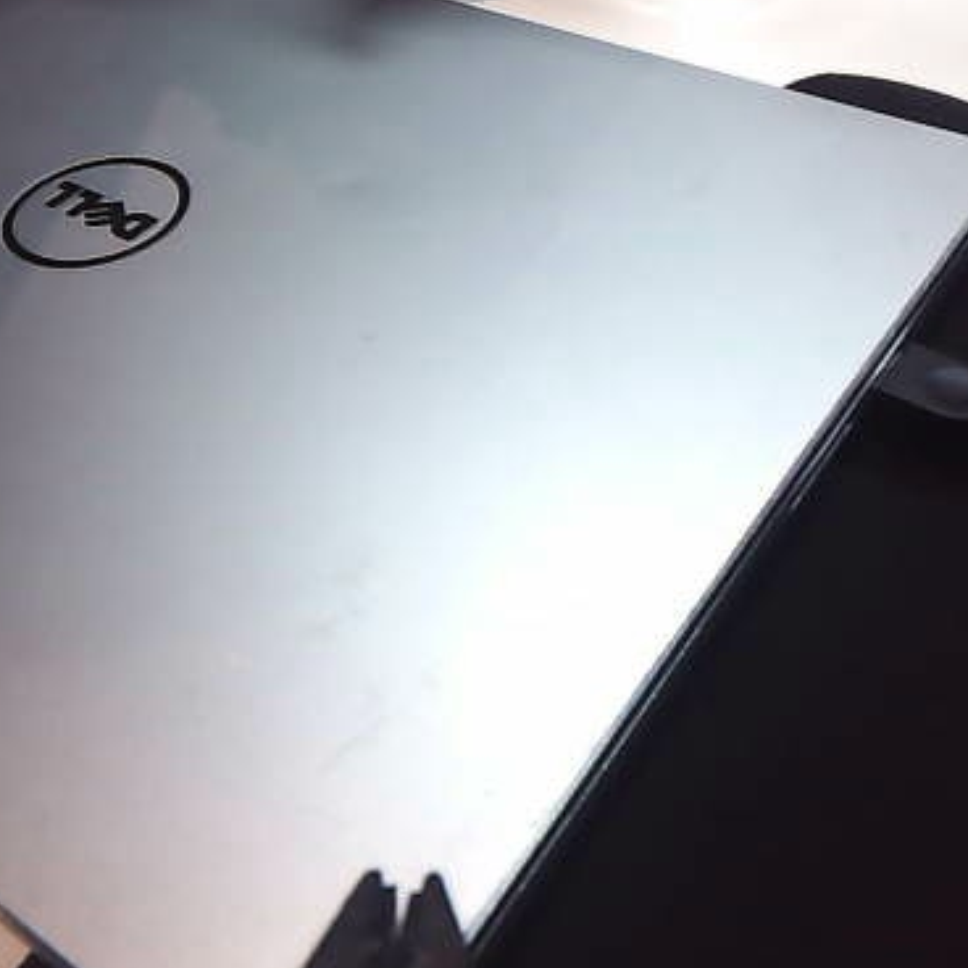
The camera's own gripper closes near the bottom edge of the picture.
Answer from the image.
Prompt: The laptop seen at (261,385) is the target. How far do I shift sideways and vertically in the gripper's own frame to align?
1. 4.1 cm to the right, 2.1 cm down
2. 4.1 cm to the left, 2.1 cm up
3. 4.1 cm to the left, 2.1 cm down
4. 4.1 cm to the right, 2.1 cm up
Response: 3

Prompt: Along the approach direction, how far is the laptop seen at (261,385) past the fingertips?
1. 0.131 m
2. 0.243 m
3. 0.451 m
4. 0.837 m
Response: 1

